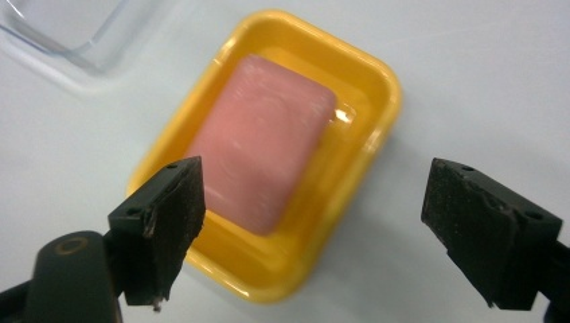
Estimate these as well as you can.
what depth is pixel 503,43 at 187 mm
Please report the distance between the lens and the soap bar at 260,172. 131 mm
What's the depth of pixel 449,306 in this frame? 159 mm
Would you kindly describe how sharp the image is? The image is somewhat soft and blurry overall.
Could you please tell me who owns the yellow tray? Can't tell from the photo.
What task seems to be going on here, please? Possibly picking up the pink bar.
